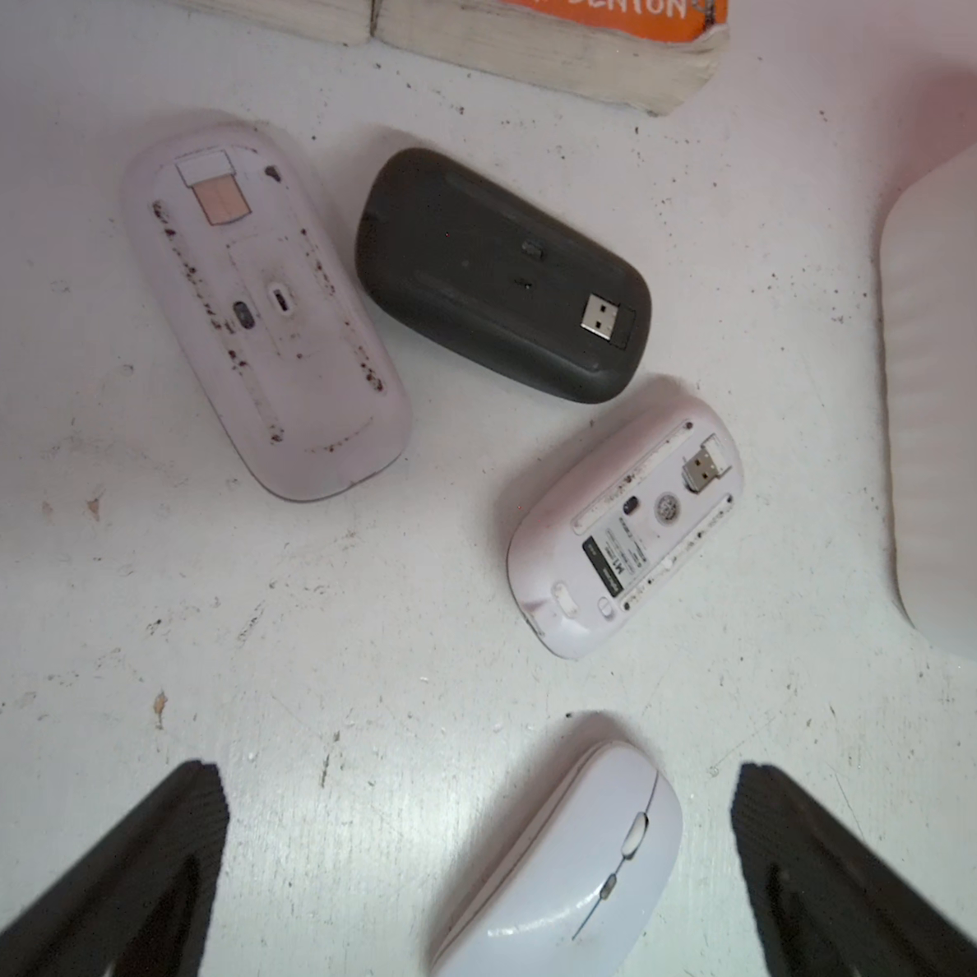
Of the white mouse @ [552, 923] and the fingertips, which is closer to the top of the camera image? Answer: The fingertips
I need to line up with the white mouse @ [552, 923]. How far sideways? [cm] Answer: Right 1.9 cm
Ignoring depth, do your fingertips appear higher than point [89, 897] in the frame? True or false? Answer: True
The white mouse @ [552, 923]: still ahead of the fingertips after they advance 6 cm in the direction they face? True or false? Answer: False
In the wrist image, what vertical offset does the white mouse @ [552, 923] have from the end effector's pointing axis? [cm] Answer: Down 12.3 cm
